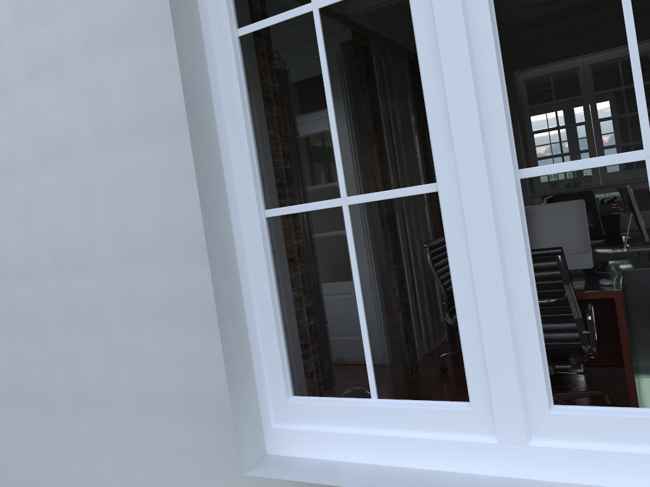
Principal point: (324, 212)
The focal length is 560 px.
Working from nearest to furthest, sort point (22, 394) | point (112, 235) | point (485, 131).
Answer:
point (485, 131) < point (112, 235) < point (22, 394)

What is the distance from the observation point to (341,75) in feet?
15.8

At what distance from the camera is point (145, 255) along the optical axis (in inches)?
81.4

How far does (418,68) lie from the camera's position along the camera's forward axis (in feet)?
18.4

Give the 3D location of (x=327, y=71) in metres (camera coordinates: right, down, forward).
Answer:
(0.01, -0.39, 1.55)

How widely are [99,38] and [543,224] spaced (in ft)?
8.90

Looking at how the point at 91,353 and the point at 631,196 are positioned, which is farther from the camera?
the point at 631,196

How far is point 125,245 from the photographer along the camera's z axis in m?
2.11

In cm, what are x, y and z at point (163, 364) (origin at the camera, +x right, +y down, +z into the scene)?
(-59, 56, 207)

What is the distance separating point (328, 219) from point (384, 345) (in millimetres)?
1194

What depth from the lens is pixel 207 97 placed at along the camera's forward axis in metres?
1.67

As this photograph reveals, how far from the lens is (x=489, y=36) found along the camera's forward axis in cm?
131

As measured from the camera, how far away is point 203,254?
1935 millimetres

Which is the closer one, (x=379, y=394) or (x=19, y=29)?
(x=19, y=29)

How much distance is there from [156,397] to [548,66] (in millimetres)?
6236

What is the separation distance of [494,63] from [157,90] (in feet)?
3.91

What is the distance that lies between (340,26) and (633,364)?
3296mm

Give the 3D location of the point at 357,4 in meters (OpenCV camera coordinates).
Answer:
(0.23, -1.49, 4.02)

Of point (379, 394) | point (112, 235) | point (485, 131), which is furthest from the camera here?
point (379, 394)

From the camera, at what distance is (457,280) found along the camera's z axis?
1.39 meters

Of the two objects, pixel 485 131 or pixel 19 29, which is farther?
pixel 19 29

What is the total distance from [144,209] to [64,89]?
2.03 feet

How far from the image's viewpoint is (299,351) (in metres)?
3.27
